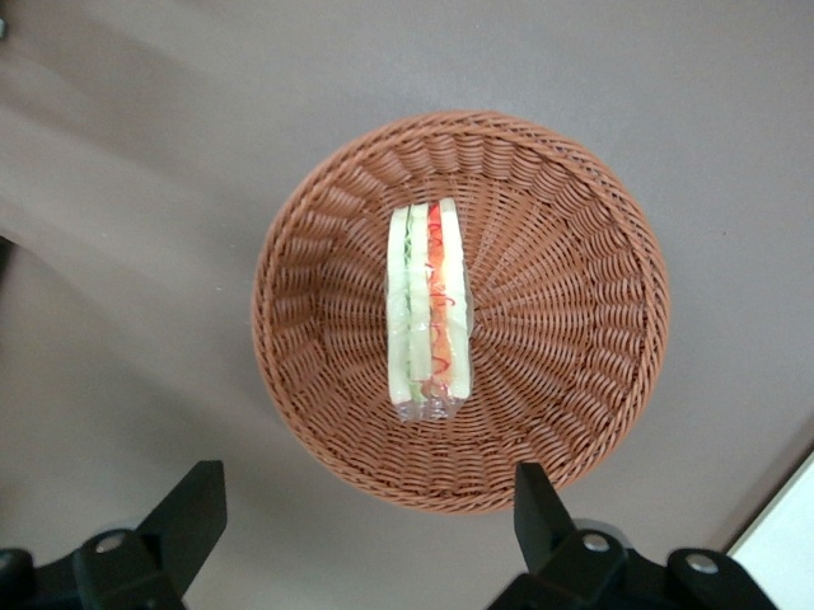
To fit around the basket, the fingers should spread 11.4 in.
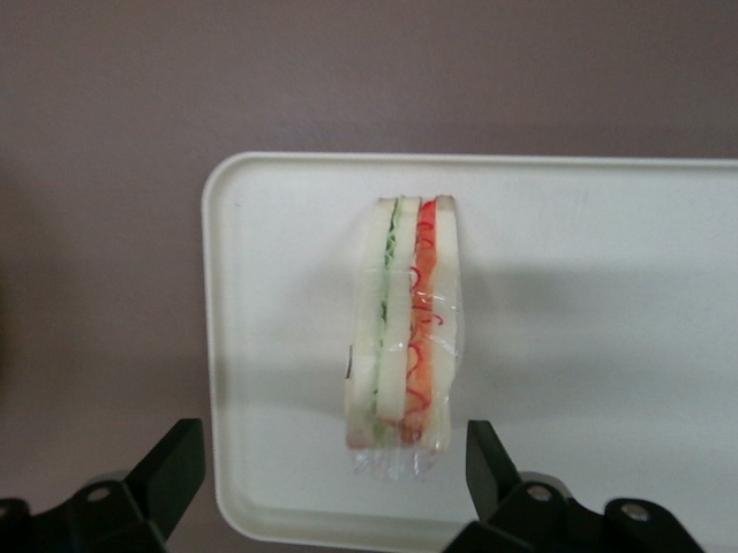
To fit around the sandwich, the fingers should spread 2.0 in.
